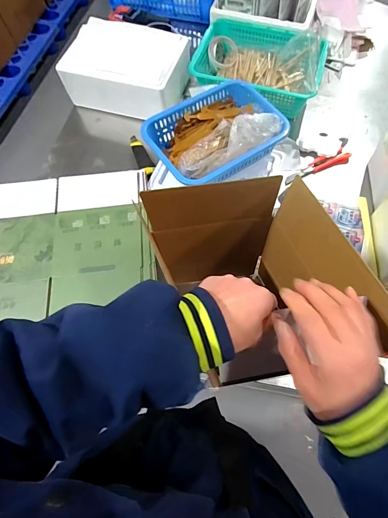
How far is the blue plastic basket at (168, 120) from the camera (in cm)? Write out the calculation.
Opposite edges: (158, 161), (272, 104)
Real size: about 30.8 cm
Size in pixels = sqrt((272 - 158)^2 + (161 - 104)^2) = 127 px
Focal length: about 310 px
Distance = focal length * real size / size in pixels = 310 * 30.8 / 127 = 75.2 cm
